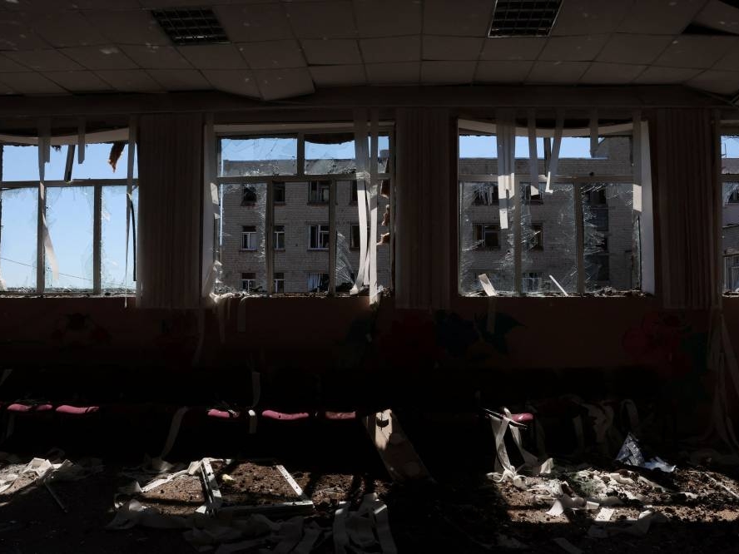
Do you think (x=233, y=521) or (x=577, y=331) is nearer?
(x=233, y=521)

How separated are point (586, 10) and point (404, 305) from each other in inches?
112

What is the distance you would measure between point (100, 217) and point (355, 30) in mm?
3521

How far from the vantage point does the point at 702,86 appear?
17.7 ft

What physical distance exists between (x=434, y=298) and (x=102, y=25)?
11.5ft

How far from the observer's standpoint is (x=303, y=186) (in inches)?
236

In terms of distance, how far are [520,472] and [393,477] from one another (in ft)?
3.17

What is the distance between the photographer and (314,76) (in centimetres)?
536

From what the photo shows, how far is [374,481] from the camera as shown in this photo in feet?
13.9

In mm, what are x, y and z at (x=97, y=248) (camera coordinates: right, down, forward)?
(-2871, -304, 6227)

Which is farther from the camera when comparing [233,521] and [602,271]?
[602,271]

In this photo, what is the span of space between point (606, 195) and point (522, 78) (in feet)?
4.84

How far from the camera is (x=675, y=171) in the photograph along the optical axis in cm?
549

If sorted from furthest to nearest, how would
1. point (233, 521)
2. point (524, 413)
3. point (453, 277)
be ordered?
point (453, 277), point (524, 413), point (233, 521)

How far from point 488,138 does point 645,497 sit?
3.58m

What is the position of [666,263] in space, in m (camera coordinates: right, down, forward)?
(2.80, -0.13, 5.44)

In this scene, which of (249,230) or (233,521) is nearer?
(233,521)

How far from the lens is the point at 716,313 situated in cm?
543

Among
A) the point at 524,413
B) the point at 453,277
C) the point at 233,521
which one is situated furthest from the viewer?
the point at 453,277

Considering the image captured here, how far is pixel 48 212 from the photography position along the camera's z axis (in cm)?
630

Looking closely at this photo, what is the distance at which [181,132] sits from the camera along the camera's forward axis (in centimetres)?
587

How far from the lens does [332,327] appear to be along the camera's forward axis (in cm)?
564

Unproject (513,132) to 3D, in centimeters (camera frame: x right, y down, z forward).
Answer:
(140, -140, 563)
